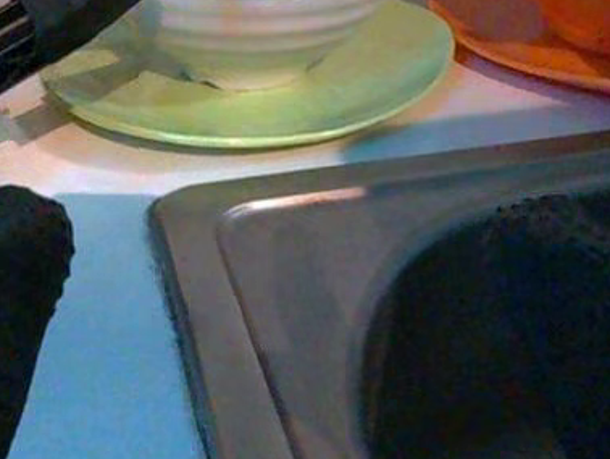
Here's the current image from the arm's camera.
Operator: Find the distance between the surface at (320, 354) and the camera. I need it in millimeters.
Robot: 188 mm.
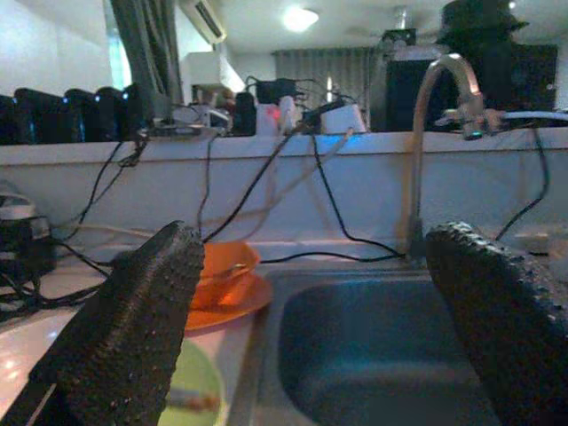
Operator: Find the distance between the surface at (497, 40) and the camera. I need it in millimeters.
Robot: 712 mm.
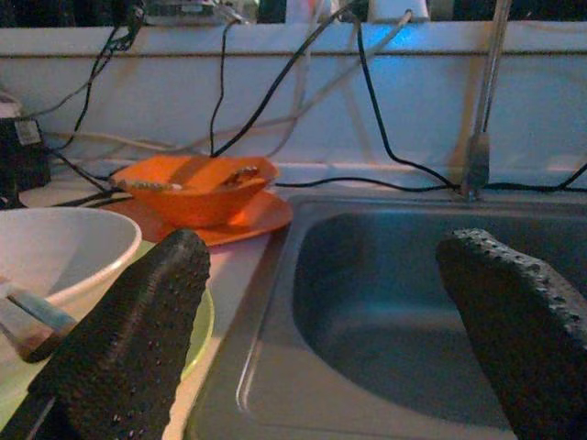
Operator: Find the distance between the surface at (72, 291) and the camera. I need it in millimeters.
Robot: 163 mm.
